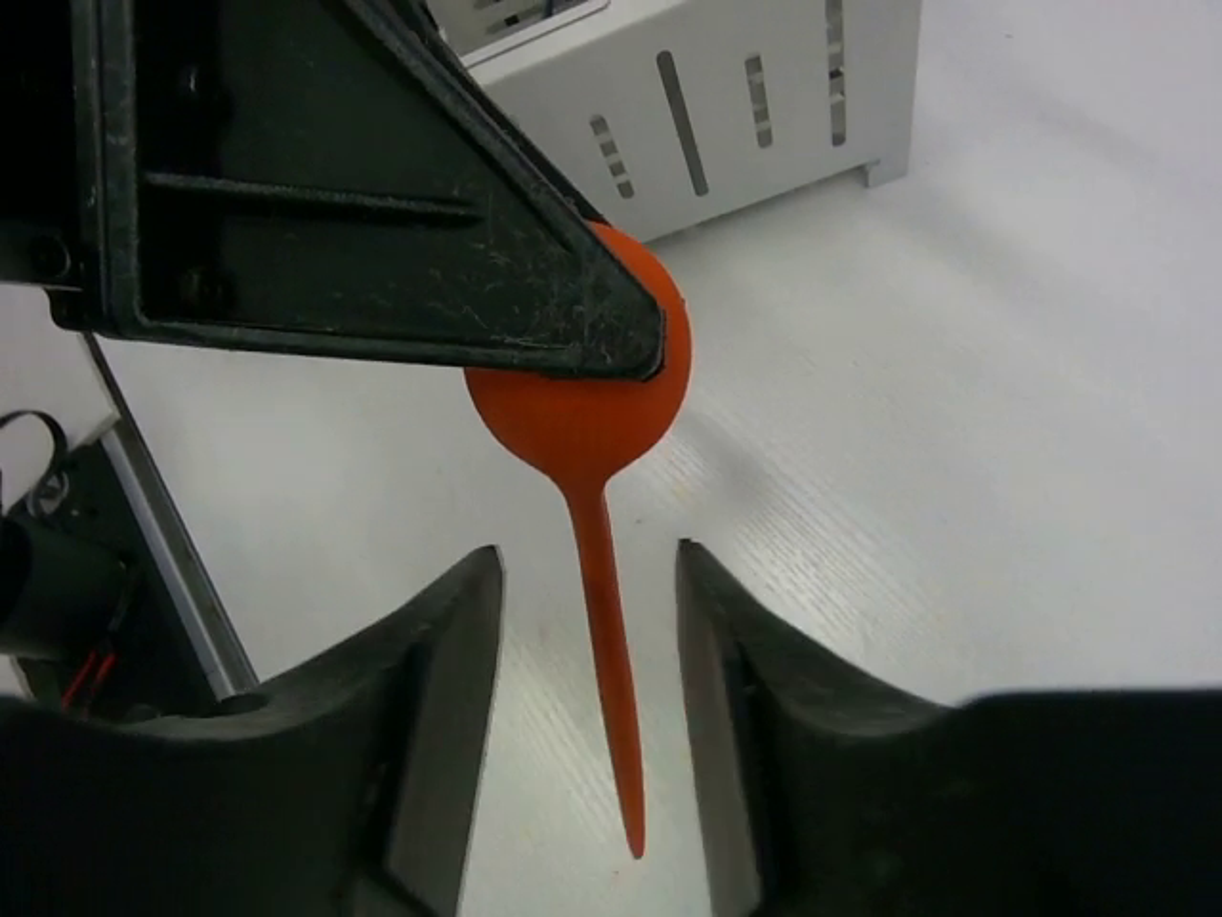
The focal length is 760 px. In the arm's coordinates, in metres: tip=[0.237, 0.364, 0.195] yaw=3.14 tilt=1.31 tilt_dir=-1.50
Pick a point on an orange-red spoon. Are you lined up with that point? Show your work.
Orange-red spoon: at (569, 428)
Going straight down, the gripper lands at: (588, 561)
Gap right in the image ≈ 0.006 m, ignoring height (the point only appears left of the landing spot because of the viewpoint)
Gap up in the image ≈ 0.014 m
Image right, in the arm's axes = (cos(yaw), sin(yaw)) = (cos(3.14), sin(3.14)) = (-1.000, 0.002)
Image up, in the arm's axes = (-sin(yaw), cos(yaw)) = (-0.002, -1.000)
Move = gap right · image right + gap up · image up = 0.006 · (-1.000, 0.002) + 0.014 · (-0.002, -1.000) = (-0.006, -0.014) m
Target = tip + move = (0.237, 0.364) + (-0.006, -0.014) = (0.231, 0.350) m
Length of the move = √((-0.006)² + (-0.014)²) = 0.015 m
Lined up (within 0.02 m)? 0.015 < 0.02, so yes
